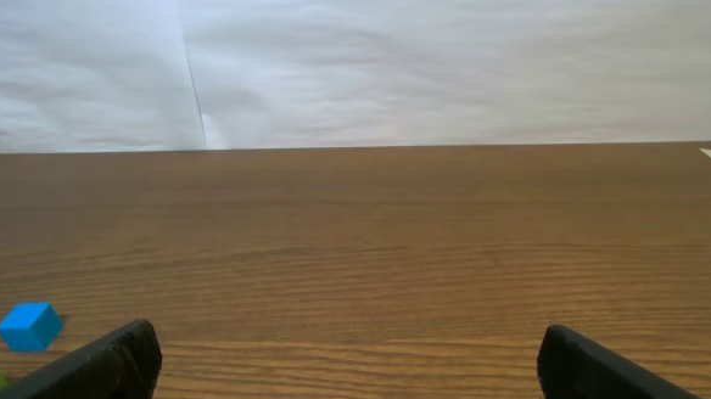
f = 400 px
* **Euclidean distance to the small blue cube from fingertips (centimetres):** 32
